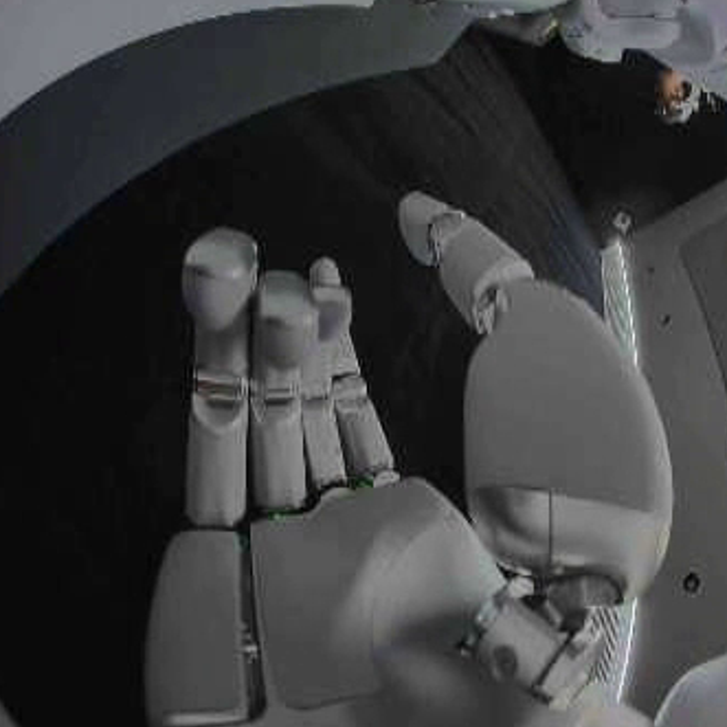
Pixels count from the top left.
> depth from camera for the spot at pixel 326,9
0.219 m.
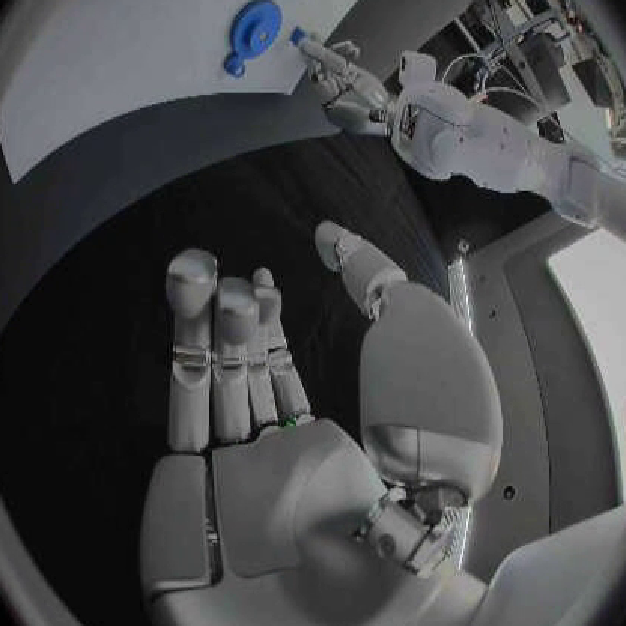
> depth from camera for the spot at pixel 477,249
2.652 m.
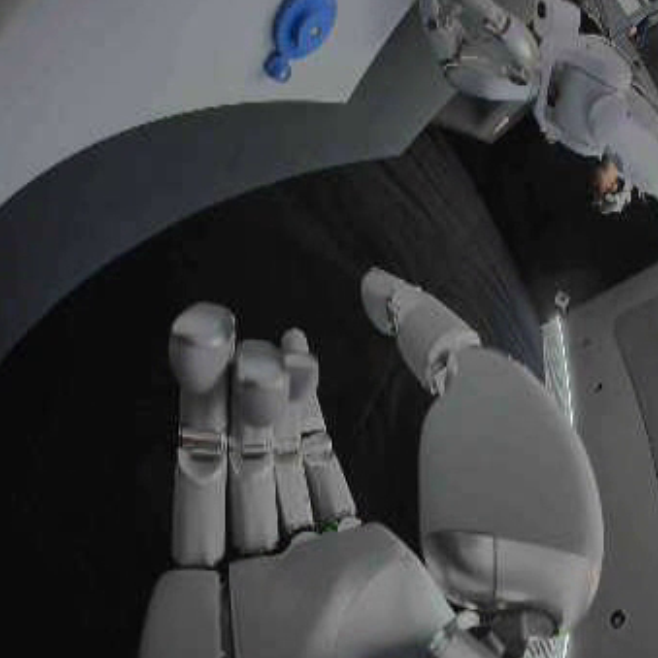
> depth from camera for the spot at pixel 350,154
0.530 m.
